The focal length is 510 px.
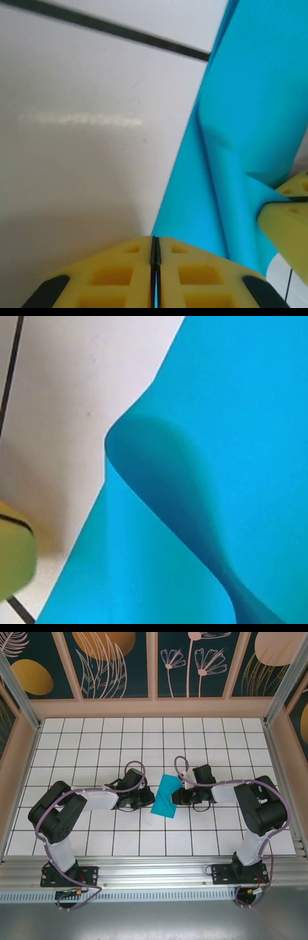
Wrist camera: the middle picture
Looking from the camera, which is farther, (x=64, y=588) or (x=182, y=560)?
(x=64, y=588)

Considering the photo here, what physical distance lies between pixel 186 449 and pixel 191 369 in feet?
0.06

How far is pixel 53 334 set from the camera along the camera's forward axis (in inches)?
6.19

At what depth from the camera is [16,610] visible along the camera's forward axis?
164 millimetres

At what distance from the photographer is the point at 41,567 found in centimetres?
15.4

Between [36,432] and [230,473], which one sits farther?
[36,432]

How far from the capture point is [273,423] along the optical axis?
9.1 cm

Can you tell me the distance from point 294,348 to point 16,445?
0.350ft

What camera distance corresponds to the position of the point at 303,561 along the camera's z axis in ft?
0.28

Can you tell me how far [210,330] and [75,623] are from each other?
8.3 cm

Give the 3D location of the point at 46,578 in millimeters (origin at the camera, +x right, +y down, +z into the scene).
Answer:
(-31, 32, 152)

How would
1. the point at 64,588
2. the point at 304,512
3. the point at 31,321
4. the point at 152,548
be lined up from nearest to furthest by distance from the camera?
the point at 304,512 < the point at 152,548 < the point at 64,588 < the point at 31,321

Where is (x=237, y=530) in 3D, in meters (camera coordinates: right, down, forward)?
(0.016, 0.011, 0.095)

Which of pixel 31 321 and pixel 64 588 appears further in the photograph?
pixel 31 321

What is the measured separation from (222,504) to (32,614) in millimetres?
85

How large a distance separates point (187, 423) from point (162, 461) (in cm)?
1.0

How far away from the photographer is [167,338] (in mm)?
119

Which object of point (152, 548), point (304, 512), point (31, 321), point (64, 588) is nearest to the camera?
point (304, 512)

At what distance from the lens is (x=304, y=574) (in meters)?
0.08

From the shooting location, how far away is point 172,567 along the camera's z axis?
0.342ft

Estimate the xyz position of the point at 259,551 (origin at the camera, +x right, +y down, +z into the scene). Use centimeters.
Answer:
(1.9, 1.5, 9.1)

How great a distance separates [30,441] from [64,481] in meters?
0.02

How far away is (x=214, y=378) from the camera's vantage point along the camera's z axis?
10.4 centimetres
